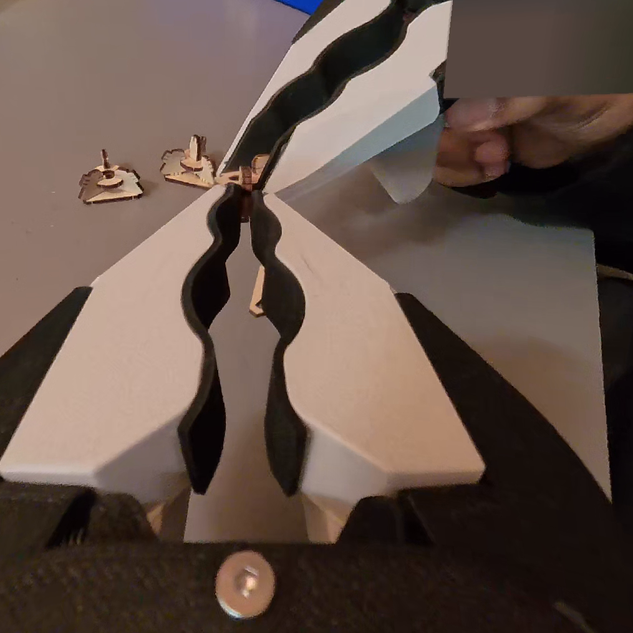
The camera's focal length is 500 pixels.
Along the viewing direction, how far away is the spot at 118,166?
About 24.1 cm
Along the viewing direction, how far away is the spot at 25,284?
About 20.7 cm
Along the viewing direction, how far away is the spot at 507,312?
About 25.4 cm
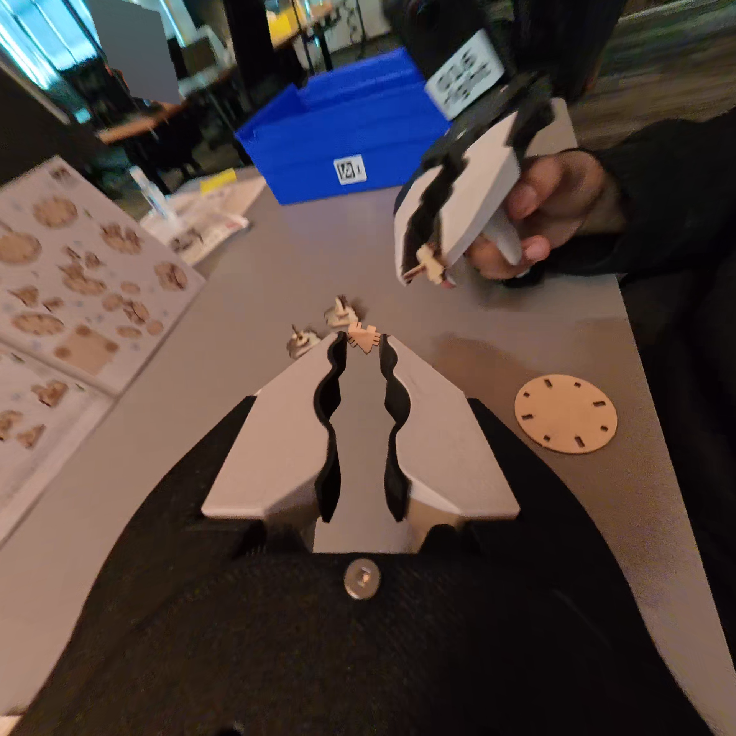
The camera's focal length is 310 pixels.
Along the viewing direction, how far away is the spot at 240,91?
About 224.3 cm
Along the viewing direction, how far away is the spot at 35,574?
About 22.0 cm
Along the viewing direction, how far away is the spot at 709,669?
About 11.8 cm
